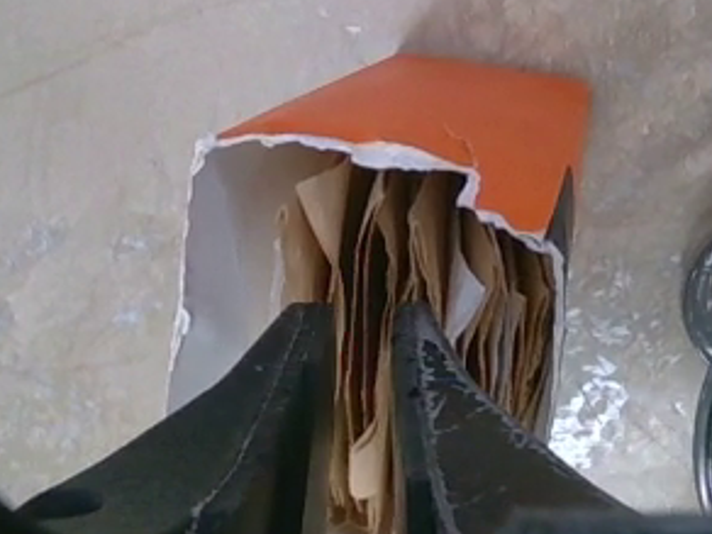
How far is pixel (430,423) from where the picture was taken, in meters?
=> 0.095 meters
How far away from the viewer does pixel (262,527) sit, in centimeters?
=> 8.1 centimeters
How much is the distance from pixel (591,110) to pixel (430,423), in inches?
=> 6.9 inches
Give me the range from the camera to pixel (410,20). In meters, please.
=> 0.256 meters
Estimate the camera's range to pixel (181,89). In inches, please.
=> 11.0 inches
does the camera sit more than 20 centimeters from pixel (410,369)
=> nope
